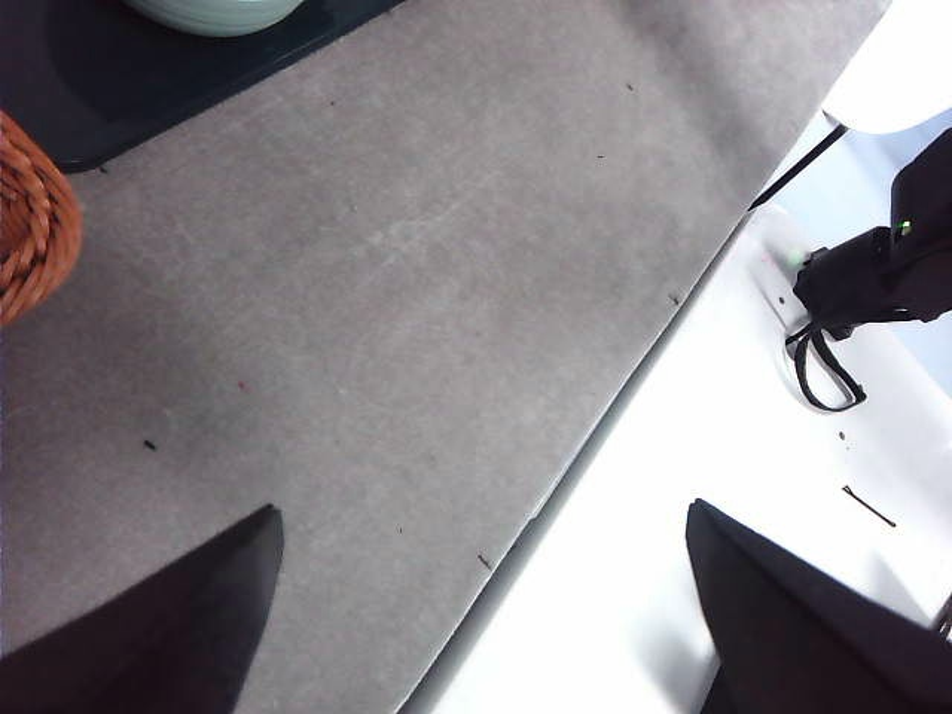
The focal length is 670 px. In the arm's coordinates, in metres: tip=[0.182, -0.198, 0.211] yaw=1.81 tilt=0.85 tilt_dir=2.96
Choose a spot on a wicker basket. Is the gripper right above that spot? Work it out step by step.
Wicker basket: at (40, 219)
Spot straight below the gripper: (296, 589)
Offset right in the picture ≈ -0.107 m
Offset up in the picture ≈ 0.106 m
Picture right, in the arm's axes = (cos(yaw), sin(yaw)) = (cos(1.81), sin(1.81)) = (-0.237, 0.972)
Picture up, in the arm's axes = (-sin(yaw), cos(yaw)) = (-0.972, -0.237)
Move = offset right × picture right + offset up × picture up = -0.107 × (-0.237, 0.972) + 0.106 × (-0.972, -0.237) = (-0.078, -0.129) m
Goal = tip + move = (0.182, -0.198) + (-0.078, -0.129) = (0.104, -0.327) m
Length of the move = √((-0.078)² + (-0.129)²) = 0.151 m
Lined up (within 0.02 m)? 0.151 ≥ 0.02, so no
